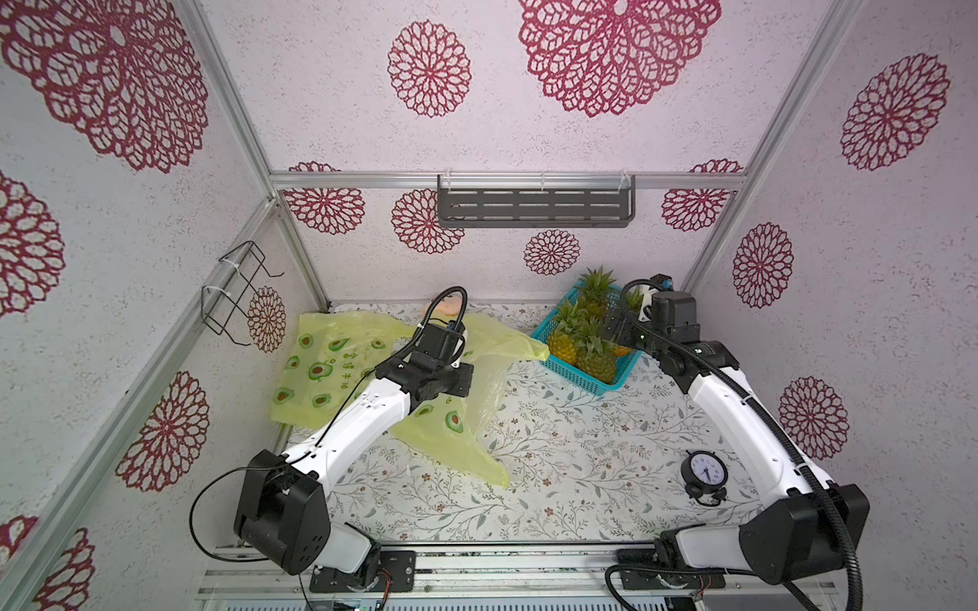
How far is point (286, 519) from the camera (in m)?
0.417
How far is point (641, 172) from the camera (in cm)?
94.3
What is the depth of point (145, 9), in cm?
62.1
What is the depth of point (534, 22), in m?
0.722
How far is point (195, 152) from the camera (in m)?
0.728
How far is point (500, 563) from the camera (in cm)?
78.3
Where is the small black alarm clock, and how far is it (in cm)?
(702, 473), 85.8 cm
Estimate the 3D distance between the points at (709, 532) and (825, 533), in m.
0.166
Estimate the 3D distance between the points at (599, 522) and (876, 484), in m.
0.487
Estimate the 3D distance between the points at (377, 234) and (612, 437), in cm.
84.2
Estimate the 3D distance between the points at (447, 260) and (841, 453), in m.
1.026
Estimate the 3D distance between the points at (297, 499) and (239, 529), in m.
0.106
